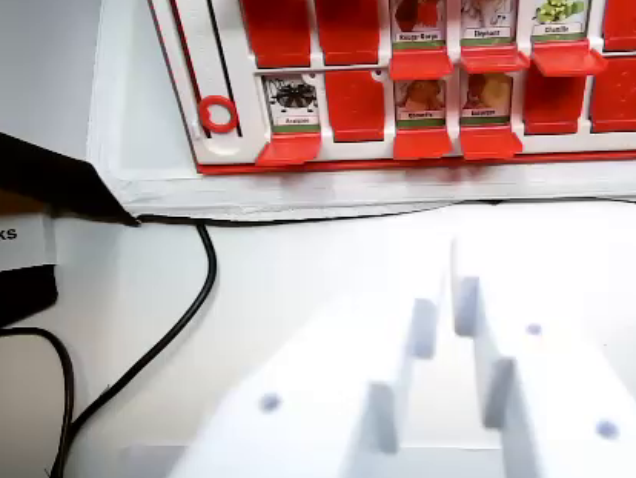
What's the camera depth reading for the point at <495, 100>?
24.7 cm.

Measure the red-and-white flap board at pixel <510, 3> to the point at <49, 426>, straight line.
30.7 cm.

Compute the depth of the red-and-white flap board at pixel <510, 3> in camera coordinates.
22.5 cm.

Tell me how far into the scene the point at <452, 175> sits, measured from the camera.
27.2 cm.

camera to the point at <49, 426> distance pls
29.9 cm.

What is the distance between the camera and the point at <169, 275>?
30.6 cm.

Estimate the distance from the camera to the point at <191, 291>.
30.2 cm.

